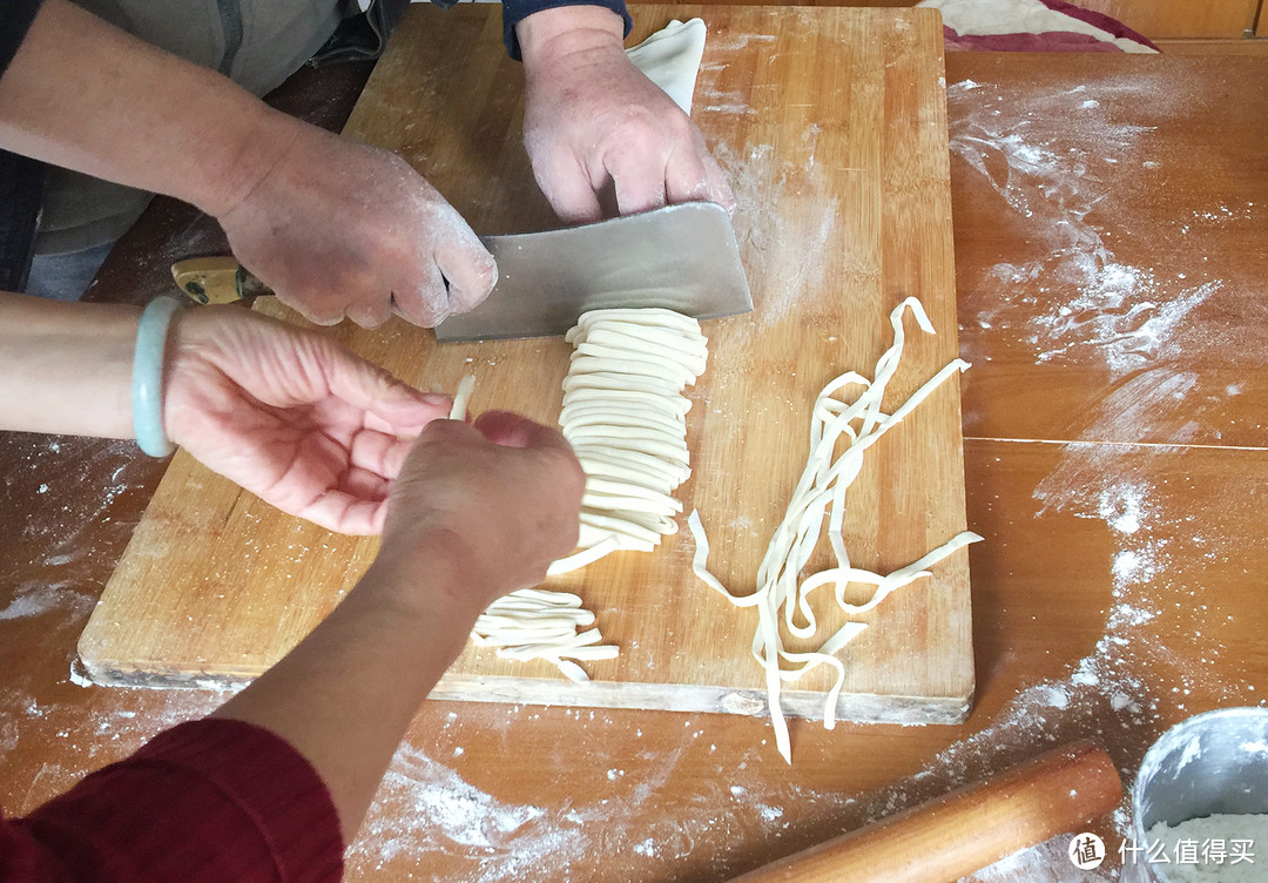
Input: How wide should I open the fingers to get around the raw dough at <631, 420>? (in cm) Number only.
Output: 6.4
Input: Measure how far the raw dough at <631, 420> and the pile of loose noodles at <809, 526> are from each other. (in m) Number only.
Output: 0.107
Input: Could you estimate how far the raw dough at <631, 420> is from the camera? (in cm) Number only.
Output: 79.1
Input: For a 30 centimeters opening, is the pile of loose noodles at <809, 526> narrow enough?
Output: Yes.
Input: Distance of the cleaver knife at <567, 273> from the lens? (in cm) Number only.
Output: 82.2
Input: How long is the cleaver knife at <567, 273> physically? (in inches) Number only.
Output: 11.4
